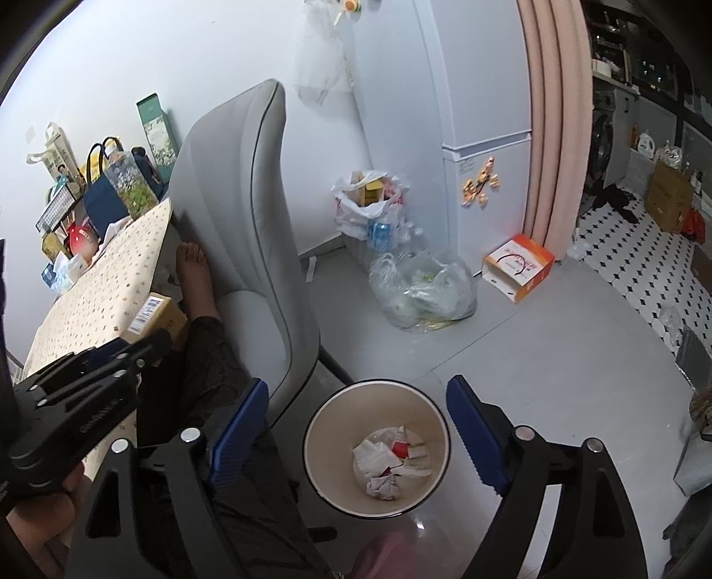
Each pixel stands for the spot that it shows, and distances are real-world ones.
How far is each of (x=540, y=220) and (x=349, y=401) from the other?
1045 millimetres

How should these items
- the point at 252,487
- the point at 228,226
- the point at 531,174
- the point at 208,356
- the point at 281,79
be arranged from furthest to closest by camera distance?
the point at 531,174 > the point at 281,79 > the point at 228,226 > the point at 208,356 > the point at 252,487

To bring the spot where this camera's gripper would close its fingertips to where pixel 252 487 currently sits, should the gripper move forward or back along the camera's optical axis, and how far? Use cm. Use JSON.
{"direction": "forward", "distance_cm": 13.9}

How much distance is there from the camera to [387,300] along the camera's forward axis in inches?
36.99

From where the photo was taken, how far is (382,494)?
50.2 cm

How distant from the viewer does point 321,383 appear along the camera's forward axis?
92.2 cm

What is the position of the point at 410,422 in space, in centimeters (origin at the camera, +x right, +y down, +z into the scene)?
(12.1, 25.7, 55.5)

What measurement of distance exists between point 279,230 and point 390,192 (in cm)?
78.5

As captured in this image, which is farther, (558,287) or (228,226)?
(558,287)

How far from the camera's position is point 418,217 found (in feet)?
3.377

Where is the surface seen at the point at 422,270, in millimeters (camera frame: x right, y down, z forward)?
(234, -125, 936)

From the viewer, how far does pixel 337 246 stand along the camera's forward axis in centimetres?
137.6

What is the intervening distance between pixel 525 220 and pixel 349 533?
4.448ft

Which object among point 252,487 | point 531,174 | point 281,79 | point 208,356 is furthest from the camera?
point 531,174

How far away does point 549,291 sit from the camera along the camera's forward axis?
93.1 centimetres

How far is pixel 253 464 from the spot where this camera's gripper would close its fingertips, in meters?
0.287

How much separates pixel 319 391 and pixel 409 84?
1030 mm

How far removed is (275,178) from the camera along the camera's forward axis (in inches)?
12.75

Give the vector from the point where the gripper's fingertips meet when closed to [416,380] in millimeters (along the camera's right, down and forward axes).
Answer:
(198, 208, 735)

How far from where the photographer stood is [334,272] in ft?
4.217

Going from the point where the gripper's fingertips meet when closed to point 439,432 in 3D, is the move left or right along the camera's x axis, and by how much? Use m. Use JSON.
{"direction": "right", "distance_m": 0.139}

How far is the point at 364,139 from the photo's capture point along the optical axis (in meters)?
1.045

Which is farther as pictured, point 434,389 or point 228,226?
point 434,389

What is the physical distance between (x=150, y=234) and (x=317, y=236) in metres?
0.943

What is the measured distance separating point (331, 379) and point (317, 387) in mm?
58

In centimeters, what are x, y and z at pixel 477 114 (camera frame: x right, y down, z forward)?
(34.5, -54.4, 57.9)
